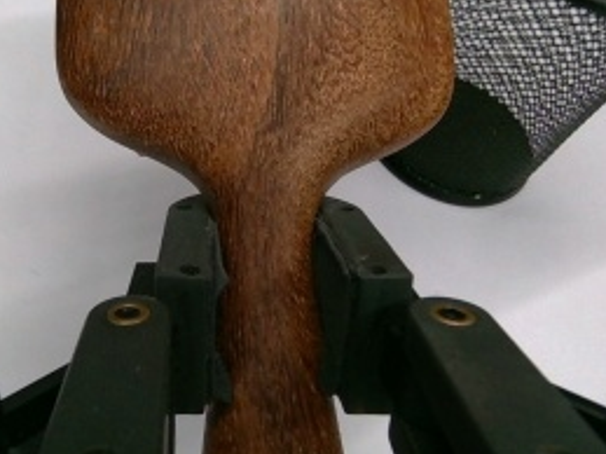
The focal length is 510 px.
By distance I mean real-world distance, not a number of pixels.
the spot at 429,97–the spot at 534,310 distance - 14 cm.
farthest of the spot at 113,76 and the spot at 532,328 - The spot at 532,328.
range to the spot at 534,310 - 22 cm.
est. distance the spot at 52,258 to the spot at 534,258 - 20 cm.
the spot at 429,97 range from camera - 11 cm.
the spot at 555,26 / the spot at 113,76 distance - 14 cm.
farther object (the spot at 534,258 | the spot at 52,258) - The spot at 534,258.
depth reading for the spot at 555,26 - 17 cm.
